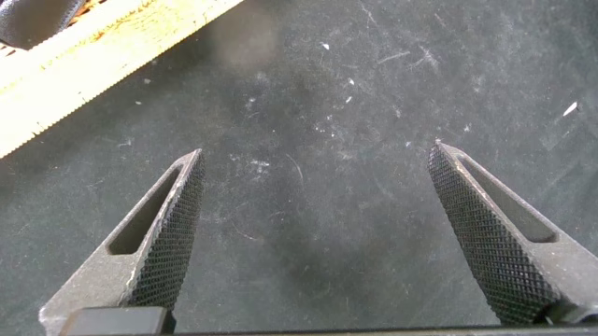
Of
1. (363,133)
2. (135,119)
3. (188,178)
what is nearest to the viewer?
(188,178)

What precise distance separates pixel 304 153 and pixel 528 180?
0.730ft

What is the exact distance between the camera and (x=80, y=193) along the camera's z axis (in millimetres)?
211

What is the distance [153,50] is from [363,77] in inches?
6.62

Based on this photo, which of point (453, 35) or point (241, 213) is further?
point (453, 35)

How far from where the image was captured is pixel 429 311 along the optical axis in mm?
254

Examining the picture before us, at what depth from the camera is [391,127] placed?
0.261 meters

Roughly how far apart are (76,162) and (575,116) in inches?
17.87

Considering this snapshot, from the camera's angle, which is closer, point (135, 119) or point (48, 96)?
point (48, 96)

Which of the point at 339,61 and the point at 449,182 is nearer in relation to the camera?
the point at 449,182

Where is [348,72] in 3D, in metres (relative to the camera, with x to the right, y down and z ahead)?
(0.047, -0.081, 0.258)

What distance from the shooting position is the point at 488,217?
8.6cm

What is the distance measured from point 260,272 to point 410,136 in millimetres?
170

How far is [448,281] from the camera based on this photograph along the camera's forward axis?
26.0 centimetres

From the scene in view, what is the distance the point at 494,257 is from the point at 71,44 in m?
0.209

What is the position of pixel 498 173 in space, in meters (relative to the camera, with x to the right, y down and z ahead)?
(0.192, 0.006, 0.280)

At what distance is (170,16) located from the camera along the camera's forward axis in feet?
0.651

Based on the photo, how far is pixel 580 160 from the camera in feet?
0.991

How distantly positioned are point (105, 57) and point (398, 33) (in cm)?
23.4

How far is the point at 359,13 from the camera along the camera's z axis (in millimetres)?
264

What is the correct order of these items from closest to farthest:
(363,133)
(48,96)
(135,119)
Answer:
(48,96), (135,119), (363,133)

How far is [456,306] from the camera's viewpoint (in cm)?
26.0

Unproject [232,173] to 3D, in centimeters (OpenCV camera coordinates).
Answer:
(-4.7, 0.5, 23.3)
